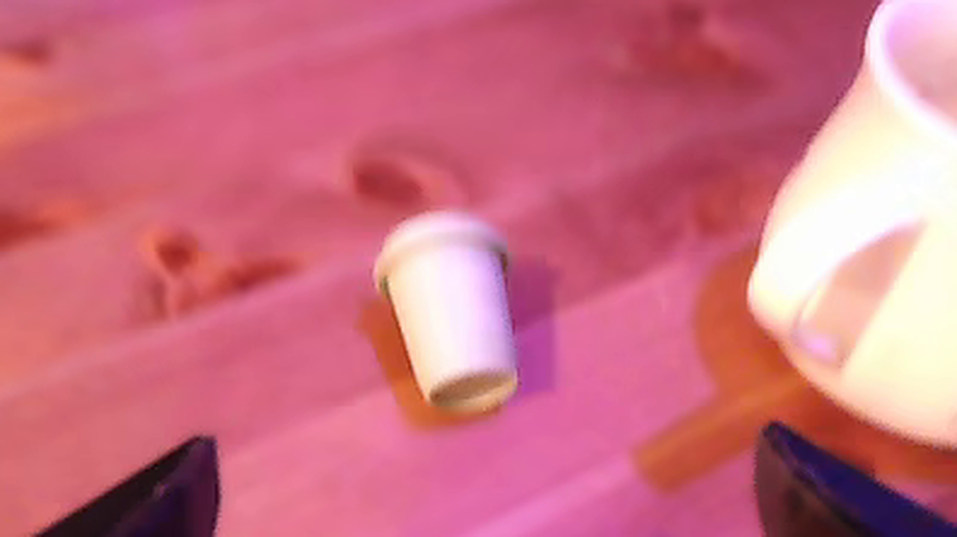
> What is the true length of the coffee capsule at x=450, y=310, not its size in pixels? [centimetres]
5 cm
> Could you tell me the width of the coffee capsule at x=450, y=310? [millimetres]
28 mm
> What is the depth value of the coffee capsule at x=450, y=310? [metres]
0.26 m
